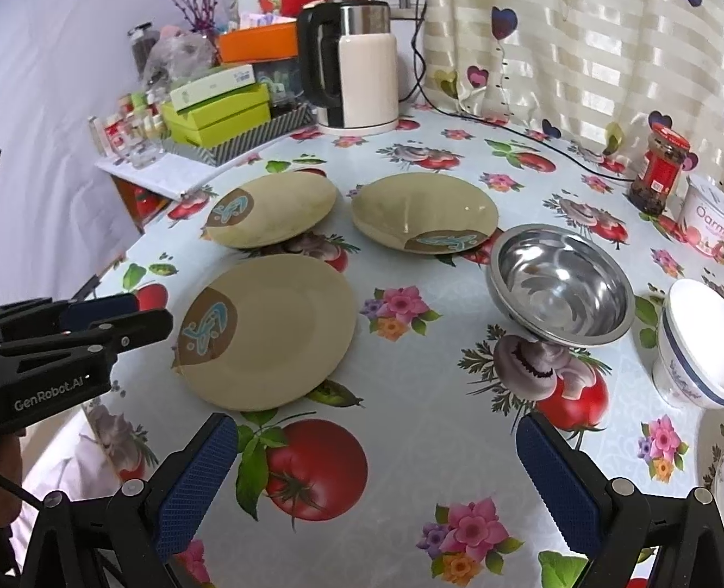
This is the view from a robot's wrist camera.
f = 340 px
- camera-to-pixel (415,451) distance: 18.9 cm
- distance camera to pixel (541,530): 14.2 cm
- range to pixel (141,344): 14.9 cm
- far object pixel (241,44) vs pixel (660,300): pixel (241,44)
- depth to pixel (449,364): 22.8 cm
